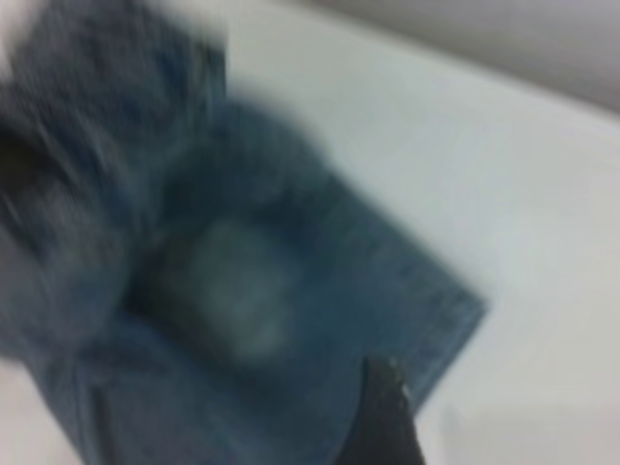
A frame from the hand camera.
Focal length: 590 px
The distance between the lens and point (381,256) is 42cm.
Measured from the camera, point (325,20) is 50cm away.
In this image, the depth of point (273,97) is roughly 48cm.
